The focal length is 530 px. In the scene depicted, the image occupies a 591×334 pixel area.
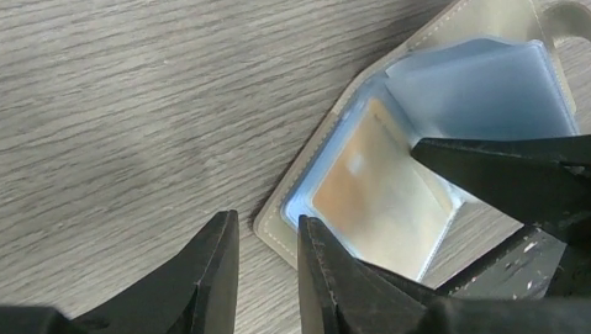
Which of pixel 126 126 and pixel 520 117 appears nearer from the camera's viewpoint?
pixel 126 126

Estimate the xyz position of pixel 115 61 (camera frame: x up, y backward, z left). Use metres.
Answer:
(0.033, -0.162, 0.056)

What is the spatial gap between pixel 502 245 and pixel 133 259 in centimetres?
23.5

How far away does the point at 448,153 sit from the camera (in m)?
0.225

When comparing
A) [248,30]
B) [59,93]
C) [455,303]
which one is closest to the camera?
[455,303]

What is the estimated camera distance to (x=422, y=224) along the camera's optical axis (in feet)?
0.851

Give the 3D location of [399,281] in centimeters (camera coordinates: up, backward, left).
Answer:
(-4.2, -19.8, -3.8)

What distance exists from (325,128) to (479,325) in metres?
0.185

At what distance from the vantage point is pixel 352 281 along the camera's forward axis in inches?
3.75

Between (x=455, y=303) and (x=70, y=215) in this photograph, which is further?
(x=70, y=215)

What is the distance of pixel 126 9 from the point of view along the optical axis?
161 mm

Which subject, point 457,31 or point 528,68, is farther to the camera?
point 457,31

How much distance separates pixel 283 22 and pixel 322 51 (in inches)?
0.87

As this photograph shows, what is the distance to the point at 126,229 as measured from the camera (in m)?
0.175

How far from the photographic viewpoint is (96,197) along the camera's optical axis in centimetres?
16.7

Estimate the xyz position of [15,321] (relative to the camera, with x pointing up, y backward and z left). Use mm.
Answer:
(-10, -33, 18)

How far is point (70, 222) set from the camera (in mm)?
163

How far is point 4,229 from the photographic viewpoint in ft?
0.498

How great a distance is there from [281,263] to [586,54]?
24.9 cm

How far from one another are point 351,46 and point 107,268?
0.416 feet

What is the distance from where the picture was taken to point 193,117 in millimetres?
182

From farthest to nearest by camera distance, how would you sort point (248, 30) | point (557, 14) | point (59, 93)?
point (557, 14), point (248, 30), point (59, 93)

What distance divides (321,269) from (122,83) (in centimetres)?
9.8
